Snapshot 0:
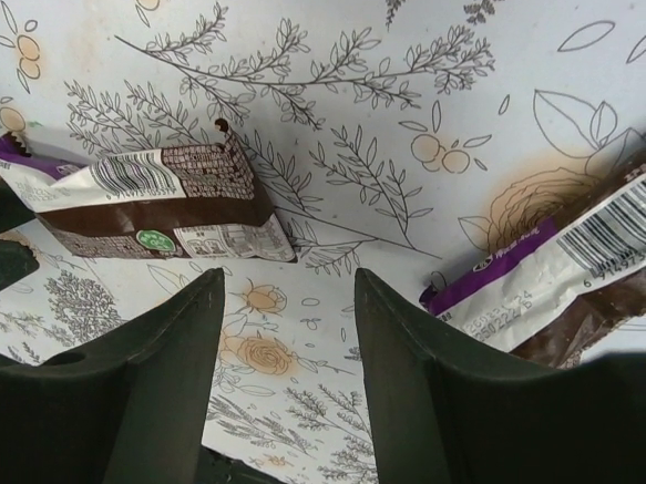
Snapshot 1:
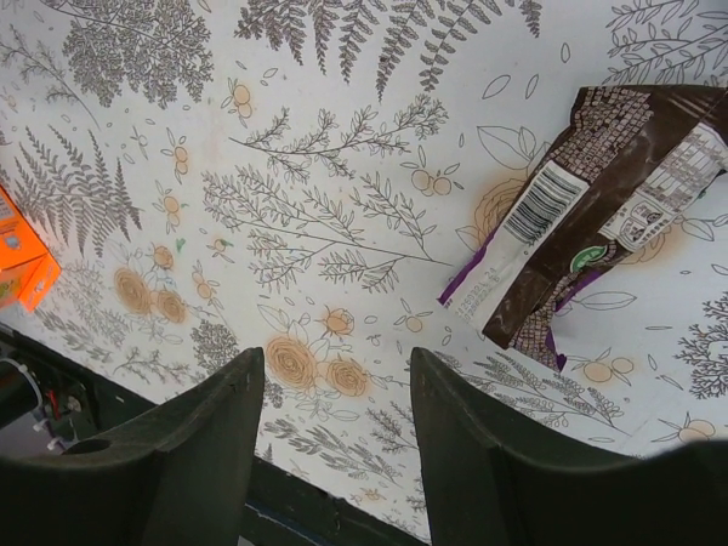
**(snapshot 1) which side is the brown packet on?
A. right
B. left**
A. right

